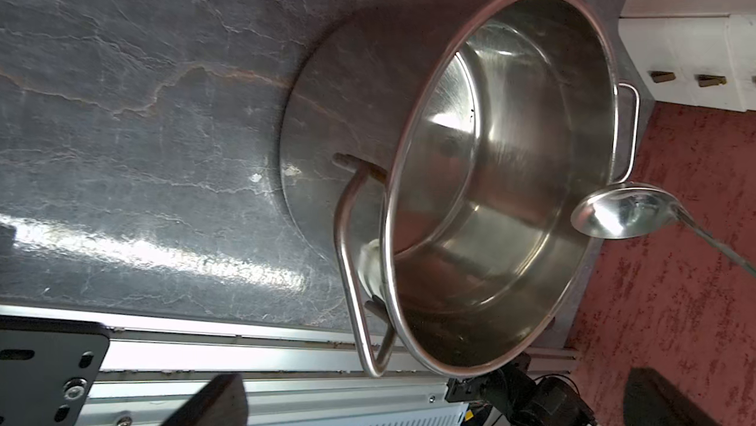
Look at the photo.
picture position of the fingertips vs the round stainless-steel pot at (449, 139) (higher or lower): Lower
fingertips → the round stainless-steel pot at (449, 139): 37 centimetres
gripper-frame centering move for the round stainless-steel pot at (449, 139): 2 centimetres to the right, 9 centimetres down
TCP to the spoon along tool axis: 19 centimetres
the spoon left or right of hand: Right
